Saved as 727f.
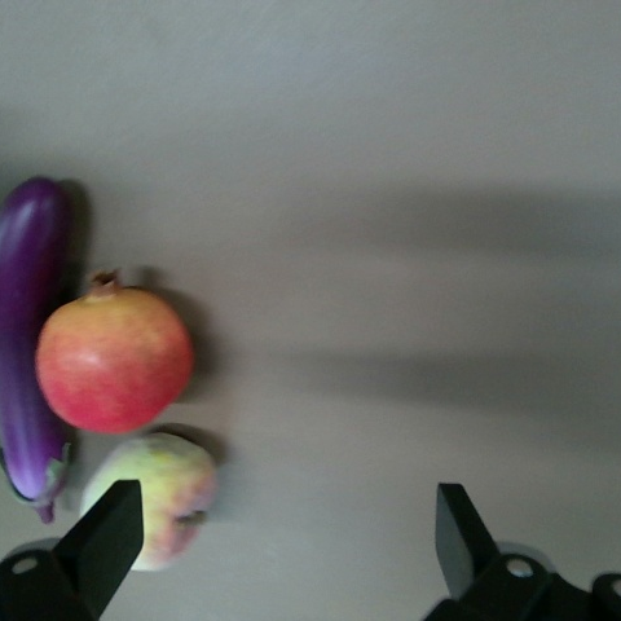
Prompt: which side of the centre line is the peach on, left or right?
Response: left

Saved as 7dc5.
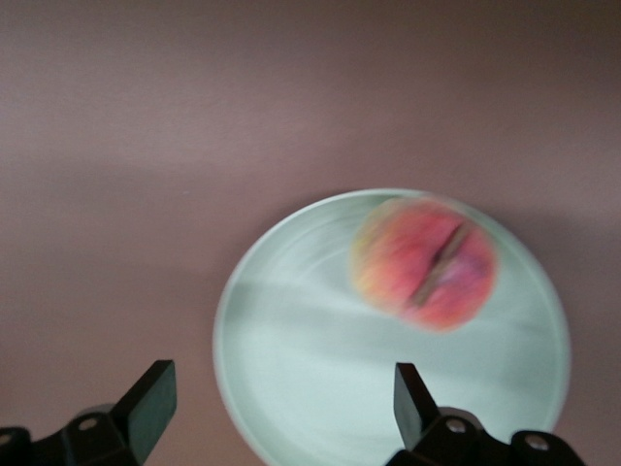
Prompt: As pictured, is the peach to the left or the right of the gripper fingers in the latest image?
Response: right

